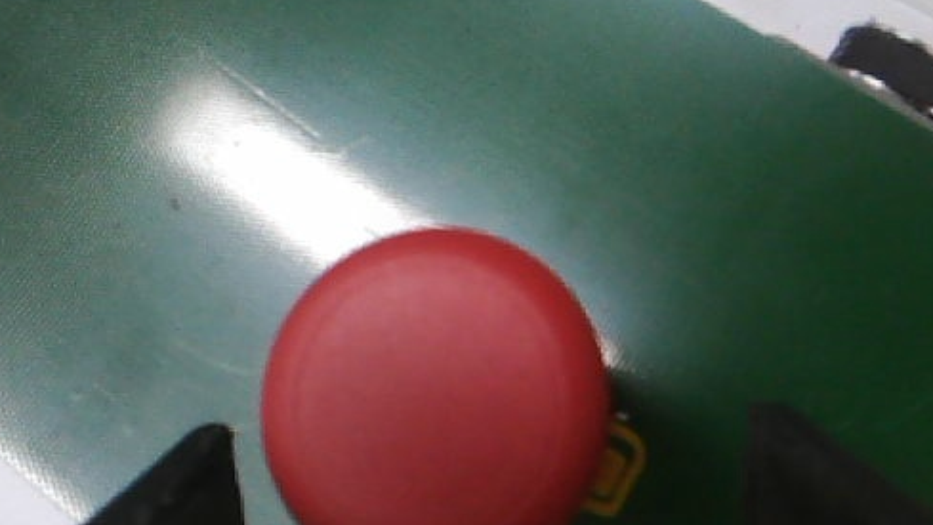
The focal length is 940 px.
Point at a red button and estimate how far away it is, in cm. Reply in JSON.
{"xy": [435, 386], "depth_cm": 10.4}
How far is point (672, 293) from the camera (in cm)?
17.2
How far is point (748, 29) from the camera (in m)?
0.18
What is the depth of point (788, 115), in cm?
17.6
